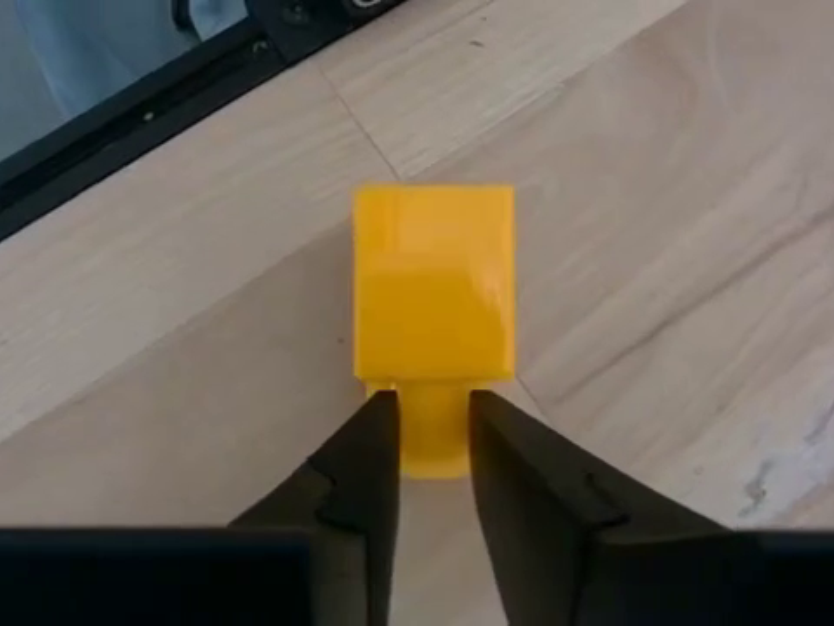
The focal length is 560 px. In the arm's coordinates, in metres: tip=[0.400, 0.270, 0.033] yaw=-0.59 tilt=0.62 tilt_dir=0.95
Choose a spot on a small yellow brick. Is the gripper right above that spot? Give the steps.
Small yellow brick: at (431, 286)
Going straight down, the gripper lands at: (432, 412)
Error right in the image ≈ -0.002 m
Error up in the image ≈ 0.021 m
Image right, in the arm's axes = (cos(yaw), sin(yaw)) = (cos(-0.59), sin(-0.59)) = (0.831, -0.556)
Image up, in the arm's axes = (-sin(yaw), cos(yaw)) = (0.556, 0.831)
Move = error right · image right + error up · image up = -0.002 · (0.831, -0.556) + 0.021 · (0.556, 0.831) = (0.010, 0.019) m
New position = tip + move = (0.400, 0.270) + (0.010, 0.019) = (0.410, 0.289) m
Distance to move = √(0.010² + 0.019²) = 0.021 m
Lined up (within 0.02 m)? 0.021 ≥ 0.02, so no
